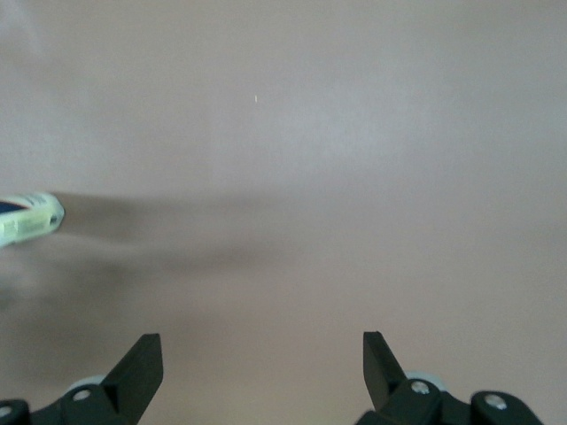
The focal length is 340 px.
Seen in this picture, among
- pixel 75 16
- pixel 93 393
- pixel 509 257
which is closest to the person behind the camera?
pixel 93 393

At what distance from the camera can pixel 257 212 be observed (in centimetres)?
60.5

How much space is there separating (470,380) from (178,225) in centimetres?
63.2

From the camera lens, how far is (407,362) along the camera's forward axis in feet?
2.148

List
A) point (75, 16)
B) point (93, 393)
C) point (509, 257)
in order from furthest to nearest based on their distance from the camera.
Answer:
point (509, 257) → point (75, 16) → point (93, 393)

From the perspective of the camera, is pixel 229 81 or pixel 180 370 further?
pixel 180 370

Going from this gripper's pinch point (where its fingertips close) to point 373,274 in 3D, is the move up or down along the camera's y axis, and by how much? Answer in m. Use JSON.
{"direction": "down", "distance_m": 0.052}

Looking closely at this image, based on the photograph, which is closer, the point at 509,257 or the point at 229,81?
the point at 229,81

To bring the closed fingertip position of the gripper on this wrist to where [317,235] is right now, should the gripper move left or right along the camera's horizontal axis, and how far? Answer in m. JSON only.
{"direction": "right", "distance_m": 0.068}

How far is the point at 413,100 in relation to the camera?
0.579 metres

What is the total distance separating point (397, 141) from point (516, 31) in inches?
10.32

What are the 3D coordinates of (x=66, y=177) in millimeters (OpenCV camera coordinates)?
(-380, -63, 591)

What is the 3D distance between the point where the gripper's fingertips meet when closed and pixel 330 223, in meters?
0.458

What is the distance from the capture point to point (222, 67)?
56.7cm

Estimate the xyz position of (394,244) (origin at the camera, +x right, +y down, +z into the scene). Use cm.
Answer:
(19.7, 5.6, 61.8)

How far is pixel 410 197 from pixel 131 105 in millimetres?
505

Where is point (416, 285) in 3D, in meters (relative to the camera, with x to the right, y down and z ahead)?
(0.242, 0.132, 0.631)

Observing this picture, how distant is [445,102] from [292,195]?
304 millimetres

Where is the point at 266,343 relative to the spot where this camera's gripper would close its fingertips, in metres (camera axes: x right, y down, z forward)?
(-0.026, 0.185, 0.480)

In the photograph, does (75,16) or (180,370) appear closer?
(75,16)

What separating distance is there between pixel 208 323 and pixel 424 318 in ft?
1.328

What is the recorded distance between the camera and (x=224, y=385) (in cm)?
65.6

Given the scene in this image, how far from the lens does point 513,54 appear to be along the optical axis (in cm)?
56.9

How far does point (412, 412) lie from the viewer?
0.094 meters

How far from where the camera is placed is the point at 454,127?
587 millimetres

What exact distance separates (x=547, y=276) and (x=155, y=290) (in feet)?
2.384

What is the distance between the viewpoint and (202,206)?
60.2 centimetres
